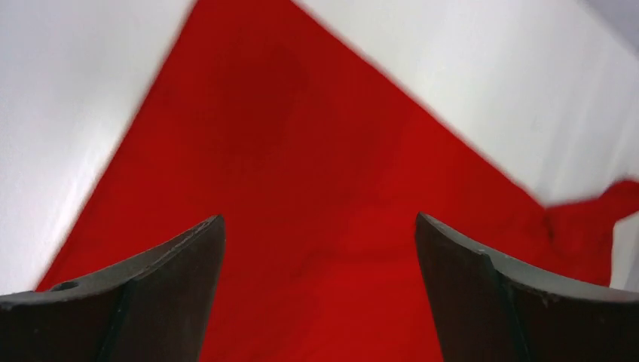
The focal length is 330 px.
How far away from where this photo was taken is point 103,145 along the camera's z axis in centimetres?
20.8

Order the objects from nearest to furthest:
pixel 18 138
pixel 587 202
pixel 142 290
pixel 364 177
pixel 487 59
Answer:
pixel 142 290, pixel 18 138, pixel 364 177, pixel 487 59, pixel 587 202

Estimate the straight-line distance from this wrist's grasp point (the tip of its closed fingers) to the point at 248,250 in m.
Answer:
0.12

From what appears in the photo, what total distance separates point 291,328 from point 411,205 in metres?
0.15

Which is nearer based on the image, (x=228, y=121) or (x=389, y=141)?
(x=228, y=121)

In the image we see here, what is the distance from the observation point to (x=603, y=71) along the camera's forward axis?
14.65 inches

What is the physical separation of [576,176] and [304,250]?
0.34 meters

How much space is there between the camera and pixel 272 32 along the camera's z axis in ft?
0.77

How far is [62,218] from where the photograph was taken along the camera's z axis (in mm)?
206

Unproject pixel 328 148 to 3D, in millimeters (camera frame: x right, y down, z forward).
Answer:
(3, -27, 264)

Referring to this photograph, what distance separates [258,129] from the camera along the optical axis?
0.790ft

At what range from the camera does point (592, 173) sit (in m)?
0.39

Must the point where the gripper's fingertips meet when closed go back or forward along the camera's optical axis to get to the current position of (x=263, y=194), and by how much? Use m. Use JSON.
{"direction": "forward", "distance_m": 0.101}

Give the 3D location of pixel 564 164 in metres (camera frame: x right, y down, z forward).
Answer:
(0.277, -0.021, 0.373)

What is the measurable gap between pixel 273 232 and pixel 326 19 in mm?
169

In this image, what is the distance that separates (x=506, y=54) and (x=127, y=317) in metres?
0.36

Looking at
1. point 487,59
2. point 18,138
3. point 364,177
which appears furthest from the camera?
point 487,59

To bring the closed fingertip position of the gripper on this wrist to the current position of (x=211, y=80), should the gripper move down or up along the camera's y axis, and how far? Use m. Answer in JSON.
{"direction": "up", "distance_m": 0.089}

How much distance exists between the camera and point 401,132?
287 millimetres

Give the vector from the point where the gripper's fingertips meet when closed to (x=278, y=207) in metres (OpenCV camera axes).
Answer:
(-0.034, 0.001, 0.107)

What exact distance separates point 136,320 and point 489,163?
335 millimetres

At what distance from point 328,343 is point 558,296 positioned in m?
0.27

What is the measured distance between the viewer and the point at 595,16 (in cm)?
35.4

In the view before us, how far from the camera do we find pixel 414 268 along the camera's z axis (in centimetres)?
31.7

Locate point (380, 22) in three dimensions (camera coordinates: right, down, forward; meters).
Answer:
(0.045, -0.130, 0.264)

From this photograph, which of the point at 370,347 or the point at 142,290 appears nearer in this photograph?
the point at 142,290
